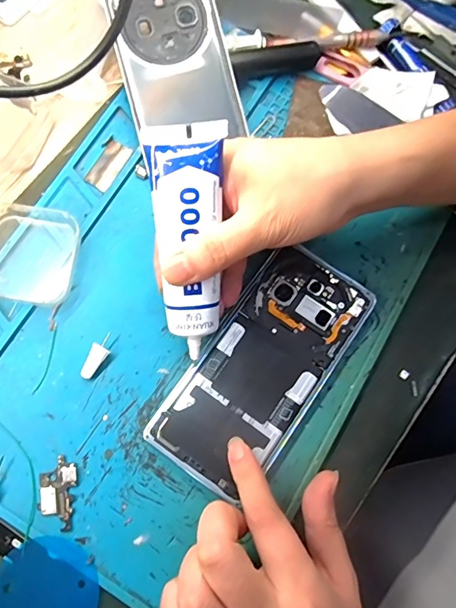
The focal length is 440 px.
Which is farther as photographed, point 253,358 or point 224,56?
point 224,56

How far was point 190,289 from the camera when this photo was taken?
0.247 metres

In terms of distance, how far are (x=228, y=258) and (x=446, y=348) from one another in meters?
0.173

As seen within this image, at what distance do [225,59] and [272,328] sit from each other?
19.1 centimetres

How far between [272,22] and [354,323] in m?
0.246

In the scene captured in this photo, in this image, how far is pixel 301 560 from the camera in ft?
0.702

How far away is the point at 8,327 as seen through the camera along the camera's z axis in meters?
0.267

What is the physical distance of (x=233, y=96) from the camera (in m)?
0.320

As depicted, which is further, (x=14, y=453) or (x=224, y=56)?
(x=224, y=56)

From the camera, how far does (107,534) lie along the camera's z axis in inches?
9.58

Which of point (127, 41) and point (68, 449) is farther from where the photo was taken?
point (127, 41)

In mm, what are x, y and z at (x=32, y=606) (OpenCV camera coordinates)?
(-112, 174, 225)

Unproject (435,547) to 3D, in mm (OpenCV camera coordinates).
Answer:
(143, 172, 316)

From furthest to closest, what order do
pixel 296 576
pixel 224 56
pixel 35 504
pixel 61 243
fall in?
pixel 224 56 > pixel 61 243 > pixel 35 504 > pixel 296 576

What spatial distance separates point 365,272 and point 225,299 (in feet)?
0.331

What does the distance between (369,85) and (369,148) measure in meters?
0.134

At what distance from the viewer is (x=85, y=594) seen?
23.1 cm

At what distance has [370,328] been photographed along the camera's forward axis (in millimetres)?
304

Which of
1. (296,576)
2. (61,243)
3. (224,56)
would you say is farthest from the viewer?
(224,56)

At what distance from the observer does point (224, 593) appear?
195 millimetres

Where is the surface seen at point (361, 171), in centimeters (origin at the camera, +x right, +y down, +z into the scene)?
(6.6, -6.7, 24.2)

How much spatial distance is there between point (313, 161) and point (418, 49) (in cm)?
20.1

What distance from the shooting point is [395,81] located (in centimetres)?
35.1
